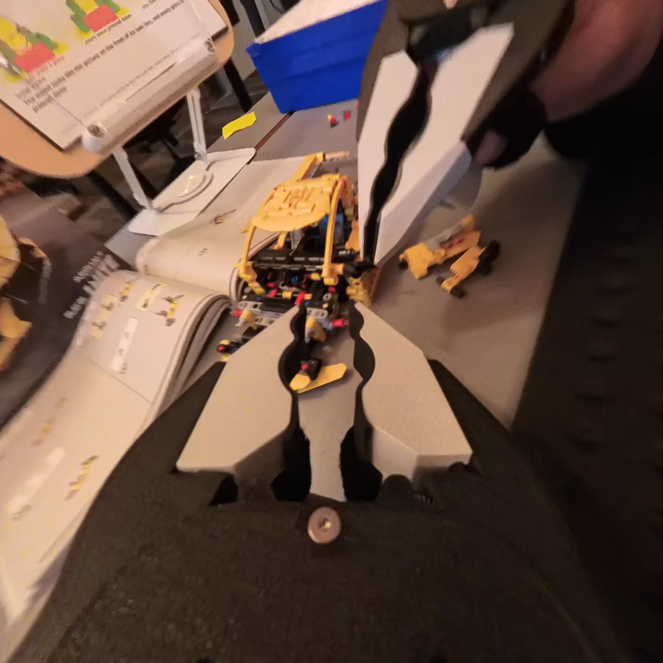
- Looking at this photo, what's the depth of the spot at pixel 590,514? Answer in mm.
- 107 mm
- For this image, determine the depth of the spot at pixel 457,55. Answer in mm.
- 119 mm
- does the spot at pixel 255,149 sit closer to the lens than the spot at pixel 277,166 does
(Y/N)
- N
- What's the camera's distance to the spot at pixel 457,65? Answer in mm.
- 119 mm
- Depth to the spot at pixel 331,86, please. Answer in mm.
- 460 mm
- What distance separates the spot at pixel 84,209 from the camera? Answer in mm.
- 2929 mm
